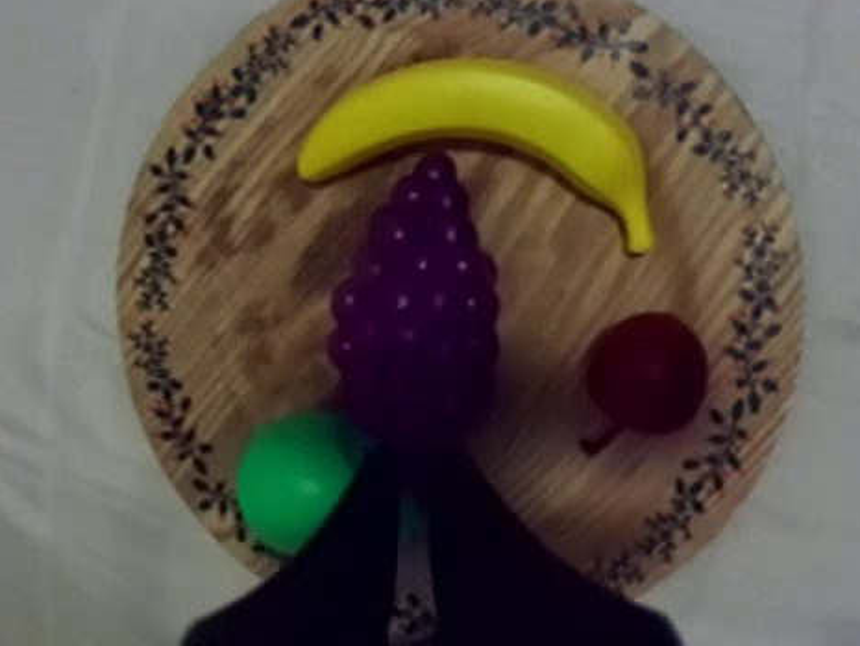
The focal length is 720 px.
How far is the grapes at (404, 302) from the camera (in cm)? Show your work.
Real size ≈ 6.6 cm
Opposite edges: (331, 302), (498, 302)
Size in the image = 498 - 331 = 167 px
Distance = focal length · real size / size in the image = 720 · 6.6 / 167 = 28.5 cm
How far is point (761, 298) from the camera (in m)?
0.281
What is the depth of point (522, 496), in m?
0.321
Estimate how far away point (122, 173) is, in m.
0.357
